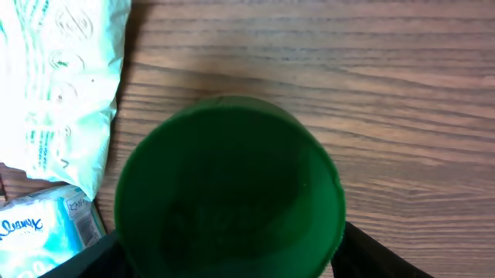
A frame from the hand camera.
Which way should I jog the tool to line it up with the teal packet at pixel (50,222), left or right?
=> left
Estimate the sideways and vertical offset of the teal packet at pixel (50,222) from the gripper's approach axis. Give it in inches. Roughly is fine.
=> left 4, down 1
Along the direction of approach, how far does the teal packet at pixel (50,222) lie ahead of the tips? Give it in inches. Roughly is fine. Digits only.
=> 1
